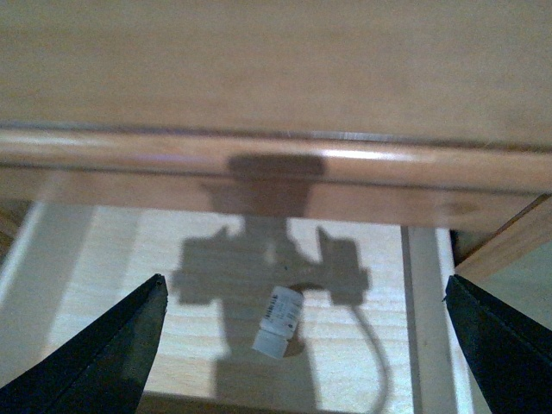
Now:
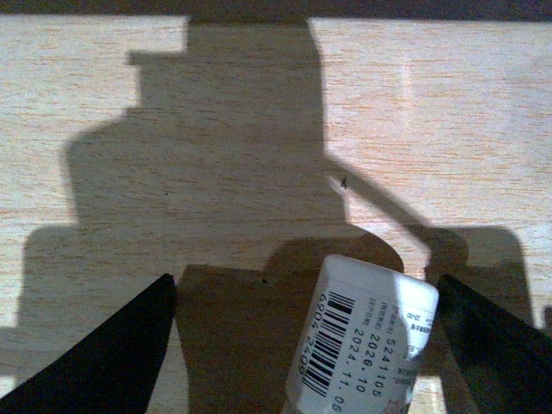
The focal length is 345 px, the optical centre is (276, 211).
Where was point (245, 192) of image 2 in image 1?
[256, 278]
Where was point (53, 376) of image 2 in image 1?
on the gripper
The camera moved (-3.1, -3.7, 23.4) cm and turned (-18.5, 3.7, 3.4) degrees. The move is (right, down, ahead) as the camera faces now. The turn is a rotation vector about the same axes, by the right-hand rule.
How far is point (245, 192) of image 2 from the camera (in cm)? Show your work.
Match in image 1: (256, 278)
Lens distortion: small
Corrected for the turn = (256, 278) rotated by (18.5, -3.7, -3.4) degrees = (234, 167)
Shift in y = 167 - 192 = -25 px
Pixels from centre = 167 - 211 = -44 px
Depth = (focal length × move down - pixels from centre × move ahead) / shift = (345 × (-3.7) - (-44) × 23.4) / (-25) = (-1276.5 - (-1029.6)) / (-25) = -246.9 / (-25) = 9.9 cm
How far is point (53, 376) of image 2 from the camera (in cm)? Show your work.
Match in image 1: it moves with the camera, so can't triangulate
Estimated depth ≈ 6.3 cm
